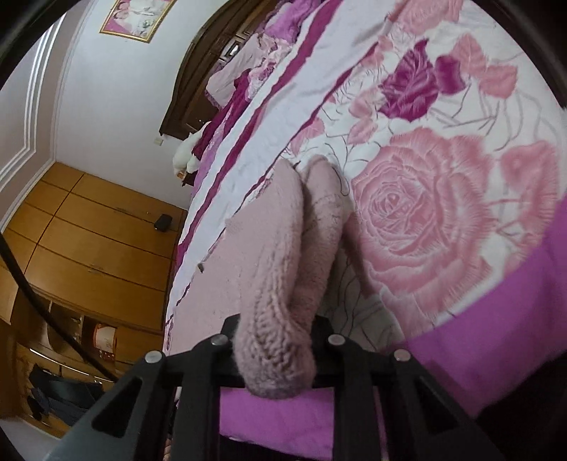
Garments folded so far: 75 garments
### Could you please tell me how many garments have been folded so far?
75 garments

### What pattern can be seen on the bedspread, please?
It has large pink and purple flowers on a white background.

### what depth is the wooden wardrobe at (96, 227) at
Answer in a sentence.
From where the picture was taken, the wooden wardrobe at (96, 227) is about 170.7 cm away.

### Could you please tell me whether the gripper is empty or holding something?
Holding something

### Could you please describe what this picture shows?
A black gripper is holding a pale pinkish piece of fabric beside a bed with a floral bedspread, with wooden cabinets in the background.

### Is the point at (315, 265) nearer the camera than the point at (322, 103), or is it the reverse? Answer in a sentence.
Depth-wise, of the point at (315, 265) and the point at (322, 103), the nearer is the point at (315, 265).

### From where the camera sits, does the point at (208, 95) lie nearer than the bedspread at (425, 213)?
No

